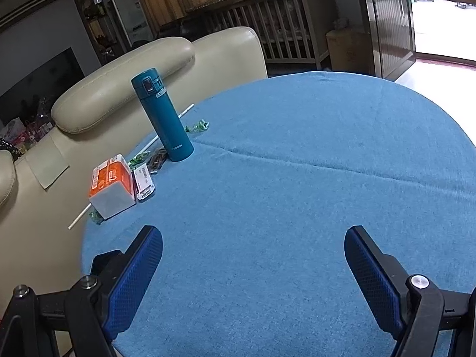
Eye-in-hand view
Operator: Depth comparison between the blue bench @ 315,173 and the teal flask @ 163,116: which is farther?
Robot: The teal flask.
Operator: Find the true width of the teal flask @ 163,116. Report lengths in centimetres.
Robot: 5.7cm.
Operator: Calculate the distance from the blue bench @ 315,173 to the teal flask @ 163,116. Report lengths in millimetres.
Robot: 319mm.
